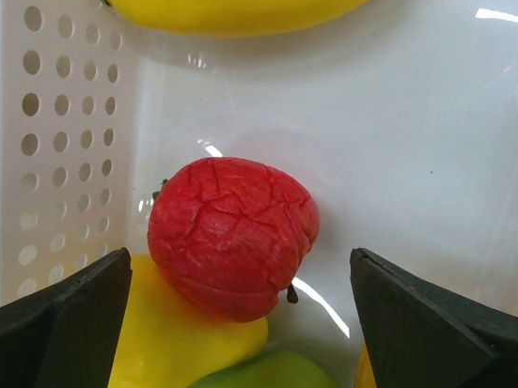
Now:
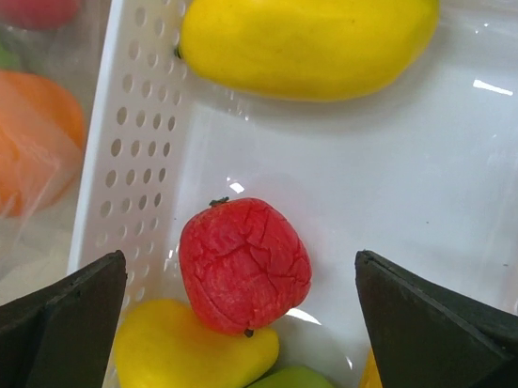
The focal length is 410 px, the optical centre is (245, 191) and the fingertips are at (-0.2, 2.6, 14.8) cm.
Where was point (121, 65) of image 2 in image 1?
out of view
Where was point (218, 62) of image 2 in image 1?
[152, 4]
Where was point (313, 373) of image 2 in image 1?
[304, 359]
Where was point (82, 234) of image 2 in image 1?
out of view
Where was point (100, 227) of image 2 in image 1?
[24, 206]
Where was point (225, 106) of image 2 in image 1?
[181, 61]
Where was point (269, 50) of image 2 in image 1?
out of view
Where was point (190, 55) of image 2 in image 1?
[116, 0]
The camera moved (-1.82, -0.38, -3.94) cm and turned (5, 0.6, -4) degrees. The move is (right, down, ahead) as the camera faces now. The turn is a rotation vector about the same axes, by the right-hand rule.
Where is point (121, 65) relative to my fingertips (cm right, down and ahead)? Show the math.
Same point in image 1: out of view, so can't triangulate
Depth by eye ≈ 17.8 cm
Right of the camera = (x − centre x) × depth ÷ focal length = (121 − 245) × 17.8 ÷ 410 = -5.4 cm
Down from the camera = (y − centre y) × depth ÷ focal length = (65 − 191) × 17.8 ÷ 410 = -5.5 cm
From the fingertips = (right, down, depth) − fingertips = (-5.4, -5.5, 17.8) − (-0.2, 2.6, 14.8) = (-5.2, -8.1, 3.0) cm
Would closing now pinch that exact spot? no
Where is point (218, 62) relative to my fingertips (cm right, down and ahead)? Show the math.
Same point in image 1: (152, 4)
Lens distortion: small
Corrected for the turn = (152, 4) rotated by (-5, -0.6, 4) degrees = (162, 39)
Shift in x = 162 − 218 = -56 px
Pixels from centre = 162 − 245 = -83 px
Depth = (focal length × move right − pixels from centre × move ahead) ÷ shift = (410 × (-1.82) − (-83) × (-3.94)) ÷ (-56) = (-746.2 − 327.02) ÷ (-56) = -1073.22 ÷ (-56) = 19.2 cm
Right of the camera = (x − centre x) × depth ÷ focal length = (218 − 245) × 19.2 ÷ 410 = -1.3 cm
Down from the camera = (y − centre y) × depth ÷ focal length = (62 − 191) × 19.2 ÷ 410 = -6.0 cm
From the fingertips = (right, down, depth) − fingertips = (-1.3, -6.0, 19.2) − (-0.2, 2.6, 14.8) = (-1.1, -8.6, 4.4) cm
Would closing now pinch that exact spot? no
